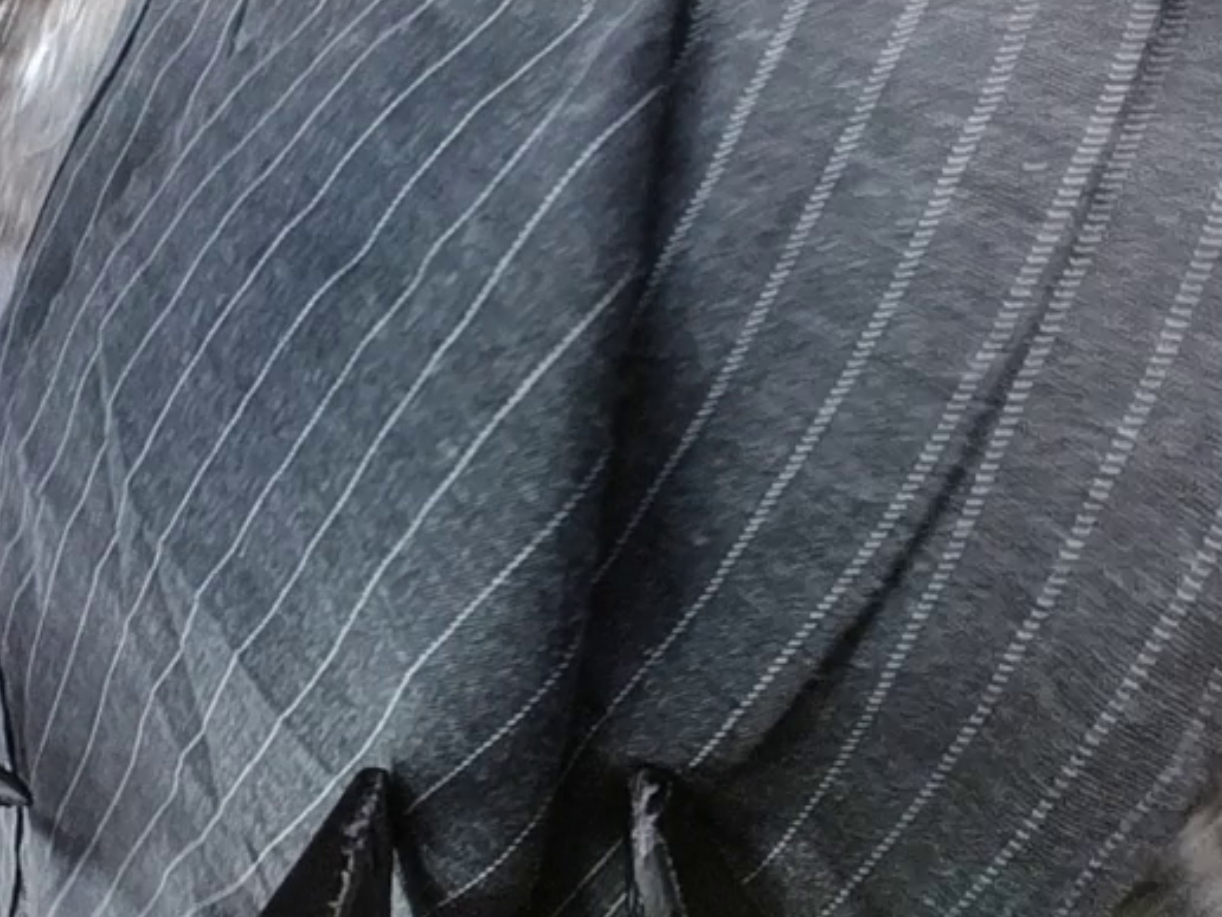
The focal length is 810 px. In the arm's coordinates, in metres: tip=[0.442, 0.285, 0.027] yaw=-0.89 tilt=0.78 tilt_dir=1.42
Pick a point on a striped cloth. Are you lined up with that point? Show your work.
Striped cloth: pixel (721, 292)
Going straight down, the gripper lands at: (512, 801)
Offset right in the picture ≈ 0.024 m
Offset up in the picture ≈ 0.063 m
Picture right, in the arm's axes = (cos(yaw), sin(yaw)) = (cos(-0.89), sin(-0.89)) = (0.629, -0.777)
Picture up, in the arm's axes = (-sin(yaw), cos(yaw)) = (0.777, 0.629)
Move = offset right × picture right + offset up × picture up = 0.024 × (0.629, -0.777) + 0.063 × (0.777, 0.629) = (0.064, 0.021) m
Target = tip + move = (0.442, 0.285) + (0.064, 0.021) = (0.506, 0.306) m
Distance to move = √(0.064² + 0.021²) = 0.067 m
Lined up (within 0.02 m)? 0.067 ≥ 0.02, so no
